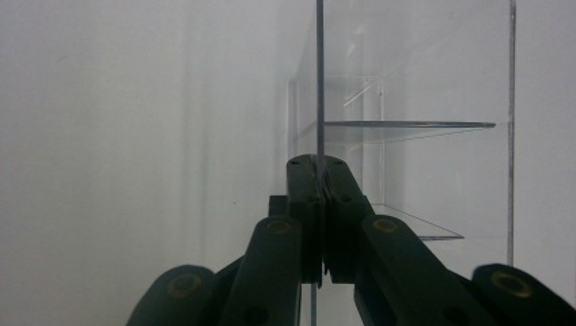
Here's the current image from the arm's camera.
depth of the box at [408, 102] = 214 millimeters
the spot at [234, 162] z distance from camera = 182 millimeters
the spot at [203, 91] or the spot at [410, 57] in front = the spot at [203, 91]
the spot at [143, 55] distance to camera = 167 millimeters
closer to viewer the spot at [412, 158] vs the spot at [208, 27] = the spot at [208, 27]
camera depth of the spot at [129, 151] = 167 millimeters
